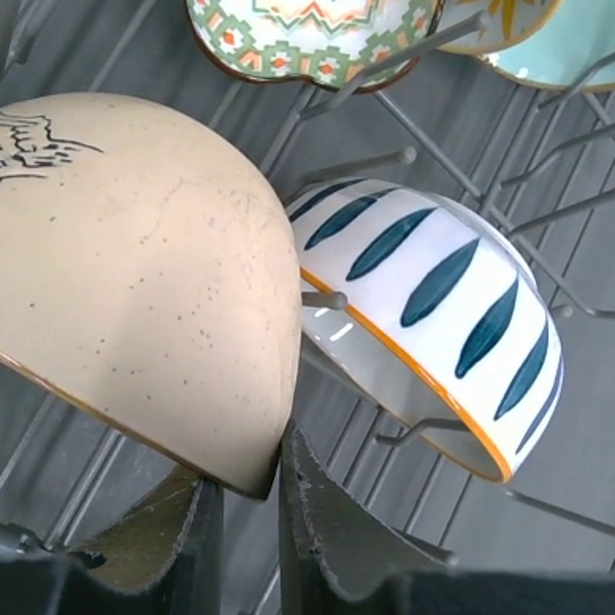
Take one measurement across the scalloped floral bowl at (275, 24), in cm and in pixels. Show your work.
True size ≈ 7.8 cm
Opposite edges: (194, 28), (433, 28)
Apparent size = 433 - 194 = 239 px
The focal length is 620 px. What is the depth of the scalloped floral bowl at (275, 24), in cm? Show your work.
Distance = focal length × true size / apparent size = 620 × 7.8 / 239 = 20.2 cm
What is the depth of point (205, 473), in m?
0.11
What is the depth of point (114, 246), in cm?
10.5
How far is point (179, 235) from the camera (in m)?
0.11
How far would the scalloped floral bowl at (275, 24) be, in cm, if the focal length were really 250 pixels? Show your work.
Distance = focal length × true size / apparent size = 250 × 7.8 / 239 = 8.2 cm
